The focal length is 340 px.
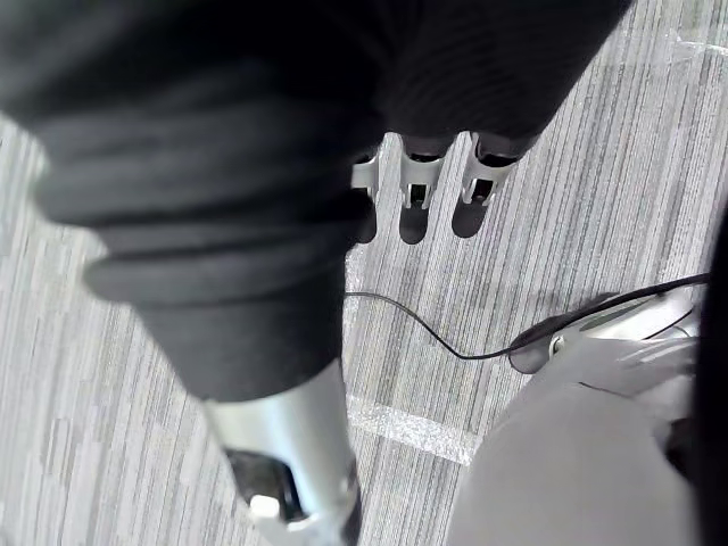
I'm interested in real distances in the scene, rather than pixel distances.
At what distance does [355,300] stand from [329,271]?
1.893 ft

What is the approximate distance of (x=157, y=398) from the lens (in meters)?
0.809

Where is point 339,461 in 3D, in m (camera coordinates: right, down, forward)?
(-0.004, 0.044, 0.086)

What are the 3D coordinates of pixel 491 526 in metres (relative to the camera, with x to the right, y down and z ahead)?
(0.063, 0.110, 0.157)

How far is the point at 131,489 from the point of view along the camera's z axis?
824mm

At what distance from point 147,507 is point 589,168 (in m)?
1.134

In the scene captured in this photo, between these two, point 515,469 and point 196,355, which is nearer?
point 196,355

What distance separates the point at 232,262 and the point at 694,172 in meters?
0.684

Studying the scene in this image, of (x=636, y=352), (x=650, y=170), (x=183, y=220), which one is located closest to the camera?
(x=183, y=220)

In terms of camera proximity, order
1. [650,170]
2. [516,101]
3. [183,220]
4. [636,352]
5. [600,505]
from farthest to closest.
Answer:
[650,170]
[636,352]
[600,505]
[516,101]
[183,220]

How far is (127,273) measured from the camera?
2.39 inches

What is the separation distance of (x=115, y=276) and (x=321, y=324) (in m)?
0.039

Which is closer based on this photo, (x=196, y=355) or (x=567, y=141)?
(x=196, y=355)

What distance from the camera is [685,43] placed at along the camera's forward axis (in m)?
0.496

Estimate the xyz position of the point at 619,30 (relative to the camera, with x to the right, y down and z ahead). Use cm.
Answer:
(41.4, -40.1, 52.7)

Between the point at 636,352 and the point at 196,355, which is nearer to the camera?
the point at 196,355

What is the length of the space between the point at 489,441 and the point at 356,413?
17.21 inches

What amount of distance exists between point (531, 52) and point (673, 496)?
15.6 cm

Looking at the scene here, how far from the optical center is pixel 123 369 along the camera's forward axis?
0.852 metres

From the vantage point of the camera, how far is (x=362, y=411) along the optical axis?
0.616m

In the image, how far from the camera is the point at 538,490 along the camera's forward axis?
15.7cm

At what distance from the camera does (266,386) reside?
7.4 cm

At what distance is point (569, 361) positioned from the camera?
0.236 meters
